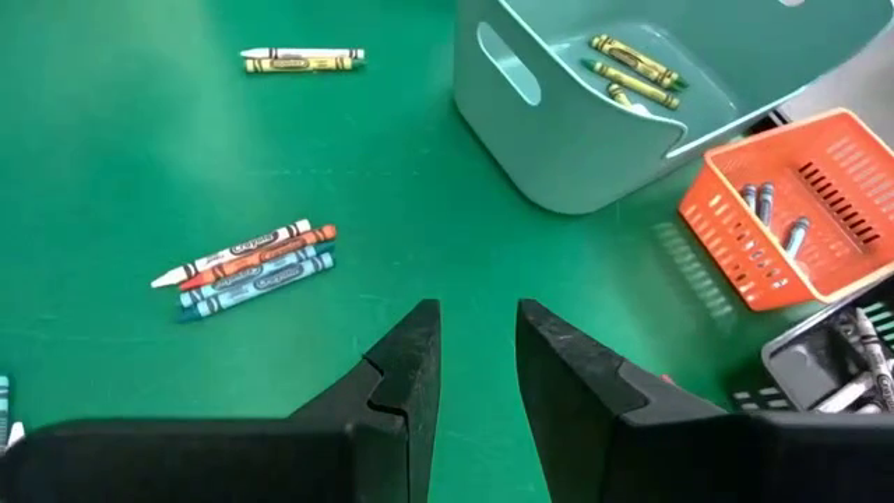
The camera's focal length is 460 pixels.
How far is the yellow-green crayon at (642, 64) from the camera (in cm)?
40.6
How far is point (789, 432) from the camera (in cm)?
3.5
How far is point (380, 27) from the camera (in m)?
0.39
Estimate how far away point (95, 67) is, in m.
0.32
